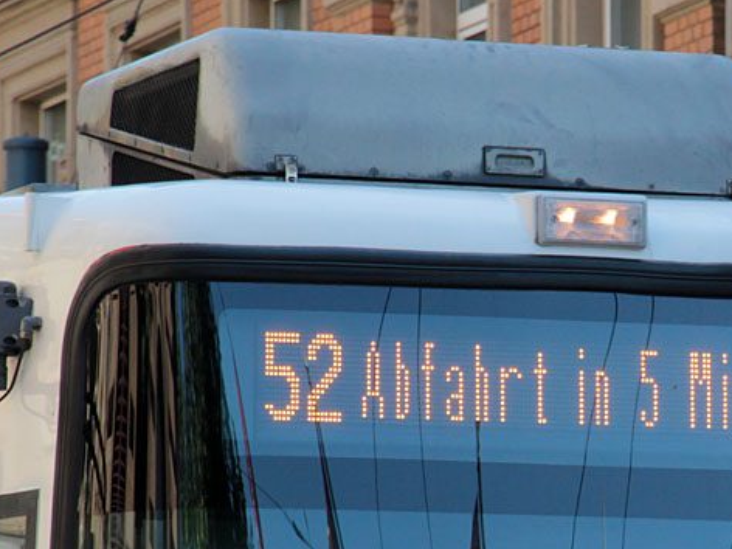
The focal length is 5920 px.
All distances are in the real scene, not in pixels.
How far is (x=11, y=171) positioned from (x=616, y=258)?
37.8ft

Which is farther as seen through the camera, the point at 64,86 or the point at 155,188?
the point at 64,86

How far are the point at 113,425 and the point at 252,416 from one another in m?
0.30

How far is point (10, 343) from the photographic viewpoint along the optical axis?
12051 mm

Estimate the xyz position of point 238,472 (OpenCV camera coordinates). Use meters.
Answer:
(-0.25, 0.38, 11.47)

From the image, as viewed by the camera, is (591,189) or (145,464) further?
(591,189)

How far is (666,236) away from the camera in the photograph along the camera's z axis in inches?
486

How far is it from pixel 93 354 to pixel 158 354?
0.18 metres

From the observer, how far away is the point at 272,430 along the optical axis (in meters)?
11.5

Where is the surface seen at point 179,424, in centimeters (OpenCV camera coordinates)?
(-36, 29, 1154)

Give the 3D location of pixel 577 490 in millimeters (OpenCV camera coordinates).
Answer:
(419, 428, 11701)

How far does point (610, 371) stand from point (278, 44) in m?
2.35

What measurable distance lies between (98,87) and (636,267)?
3740 mm

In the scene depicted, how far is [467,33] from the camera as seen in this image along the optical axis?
41141 mm

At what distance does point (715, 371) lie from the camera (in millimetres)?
12019

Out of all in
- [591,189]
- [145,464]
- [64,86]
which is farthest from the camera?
[64,86]

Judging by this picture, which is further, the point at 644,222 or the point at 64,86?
the point at 64,86

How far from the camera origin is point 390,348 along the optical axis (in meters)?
11.7

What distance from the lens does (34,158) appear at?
24.7 m

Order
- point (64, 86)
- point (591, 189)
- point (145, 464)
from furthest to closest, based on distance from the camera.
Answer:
point (64, 86) → point (591, 189) → point (145, 464)

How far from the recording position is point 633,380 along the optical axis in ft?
39.2

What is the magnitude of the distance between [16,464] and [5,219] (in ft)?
2.14

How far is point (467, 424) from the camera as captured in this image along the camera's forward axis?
11.7m
